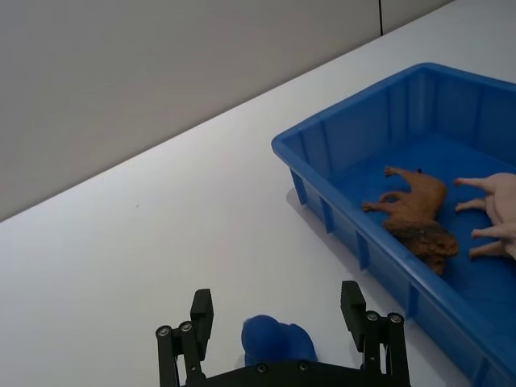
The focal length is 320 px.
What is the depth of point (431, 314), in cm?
17.4
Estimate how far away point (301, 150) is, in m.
0.28
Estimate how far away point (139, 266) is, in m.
0.31
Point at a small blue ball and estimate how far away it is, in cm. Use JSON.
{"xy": [278, 341], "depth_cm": 17.4}
